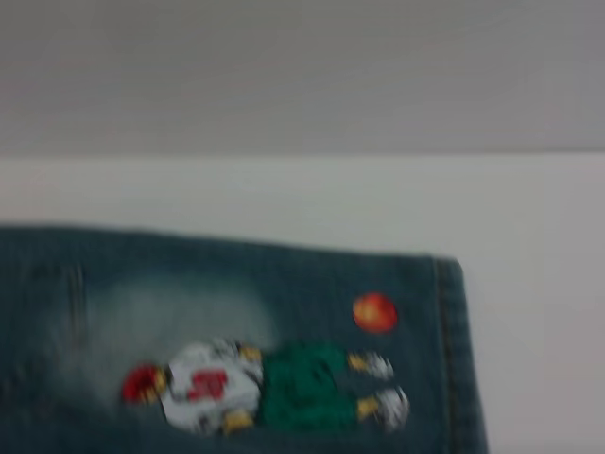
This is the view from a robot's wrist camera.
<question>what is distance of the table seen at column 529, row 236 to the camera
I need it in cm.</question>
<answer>approximately 40.6 centimetres</answer>
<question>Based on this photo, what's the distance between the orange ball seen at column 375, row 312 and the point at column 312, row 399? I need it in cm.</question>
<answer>approximately 7.0 centimetres</answer>
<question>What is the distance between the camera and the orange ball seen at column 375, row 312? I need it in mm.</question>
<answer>approximately 362 millimetres</answer>
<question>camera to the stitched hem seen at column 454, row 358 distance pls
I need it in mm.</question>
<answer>approximately 335 millimetres</answer>
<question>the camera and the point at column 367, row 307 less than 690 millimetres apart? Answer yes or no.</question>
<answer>yes</answer>
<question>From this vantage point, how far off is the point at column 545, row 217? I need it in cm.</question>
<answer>approximately 41.8 centimetres</answer>
